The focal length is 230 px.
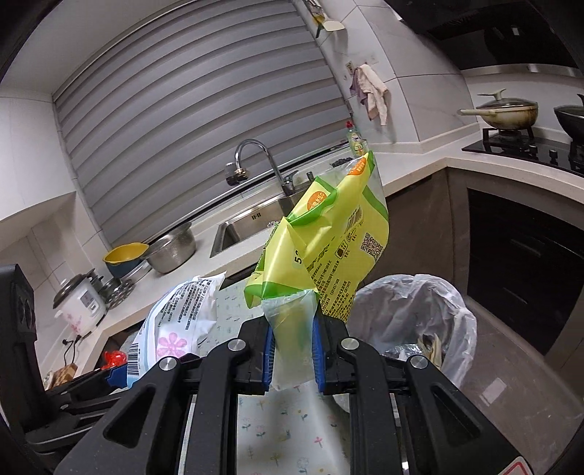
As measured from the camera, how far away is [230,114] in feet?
3.33

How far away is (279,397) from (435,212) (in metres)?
0.85

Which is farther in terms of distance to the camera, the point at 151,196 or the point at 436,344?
the point at 151,196

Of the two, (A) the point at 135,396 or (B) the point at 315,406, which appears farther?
(B) the point at 315,406

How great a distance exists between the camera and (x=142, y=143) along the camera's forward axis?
940 mm

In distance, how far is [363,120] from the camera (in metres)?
1.09

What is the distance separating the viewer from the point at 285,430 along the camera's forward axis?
0.23m

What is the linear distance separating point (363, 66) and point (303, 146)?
0.56 meters

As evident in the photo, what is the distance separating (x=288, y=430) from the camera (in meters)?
0.23

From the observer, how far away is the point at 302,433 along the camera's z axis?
22.0 cm

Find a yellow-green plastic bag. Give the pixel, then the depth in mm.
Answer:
(324,249), 123 mm

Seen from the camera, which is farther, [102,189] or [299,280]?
[102,189]

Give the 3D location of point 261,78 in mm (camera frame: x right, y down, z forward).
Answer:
(-170, -900, 974)

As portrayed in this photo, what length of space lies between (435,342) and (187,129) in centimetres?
132.5

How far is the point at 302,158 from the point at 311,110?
0.29m

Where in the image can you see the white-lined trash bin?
(419, 322)

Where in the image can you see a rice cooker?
(78, 305)

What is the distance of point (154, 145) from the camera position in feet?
3.17

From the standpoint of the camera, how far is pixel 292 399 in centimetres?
27.5

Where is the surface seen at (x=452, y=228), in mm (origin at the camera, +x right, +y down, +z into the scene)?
(714, -77, 838)
